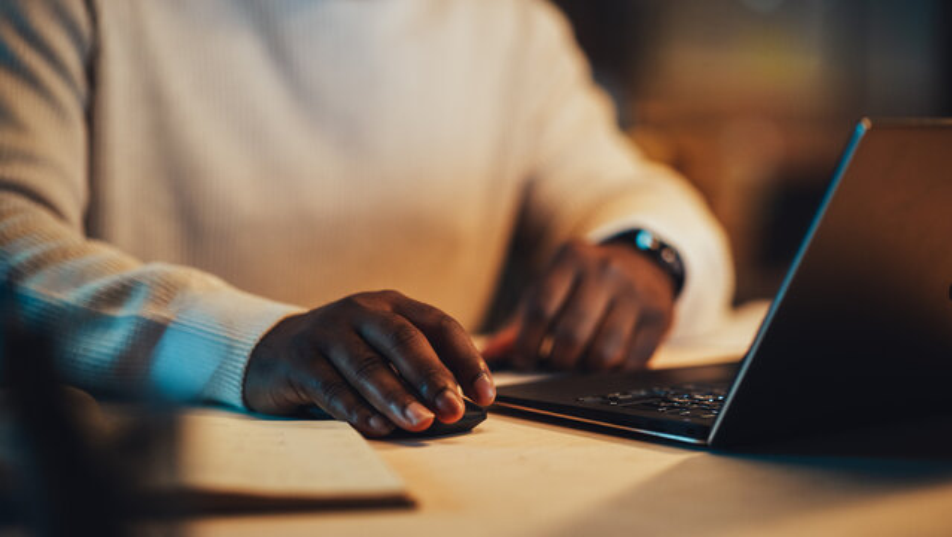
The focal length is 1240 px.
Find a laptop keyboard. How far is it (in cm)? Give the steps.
Location: (669, 400)
Opposite edges: (578, 400), (723, 400)
Apparent span = 723 - 578 = 145 px
Physical span ~ 8.1 cm
Distance from the camera = focal length * physical span / apparent span = 1240 * 8.1 / 145 = 69.3 cm
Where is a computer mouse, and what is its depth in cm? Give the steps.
Location: (426, 433)
Opposite edges: (295, 416), (483, 421)
Apparent span = sqrt((483 - 295)**2 + (421 - 416)**2) = 188 px
Physical span ~ 9.8 cm
Distance from the camera = focal length * physical span / apparent span = 1240 * 9.8 / 188 = 64.6 cm
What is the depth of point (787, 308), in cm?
56.0
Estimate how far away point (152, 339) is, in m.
0.716
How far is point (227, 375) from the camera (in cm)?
68.7
